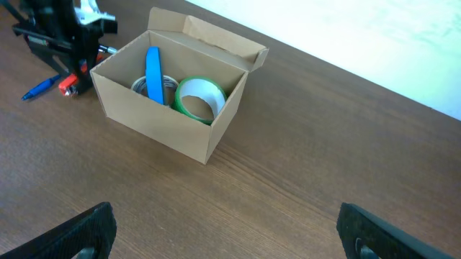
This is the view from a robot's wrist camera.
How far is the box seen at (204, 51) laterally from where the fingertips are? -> For the box: 1.7 inches to the left.
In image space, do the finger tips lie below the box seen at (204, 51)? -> Yes.
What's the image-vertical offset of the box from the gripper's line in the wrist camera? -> The box is 1.0 inches up.
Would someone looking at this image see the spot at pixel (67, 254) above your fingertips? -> No.
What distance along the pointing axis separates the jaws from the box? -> I'd say 13.8 inches.
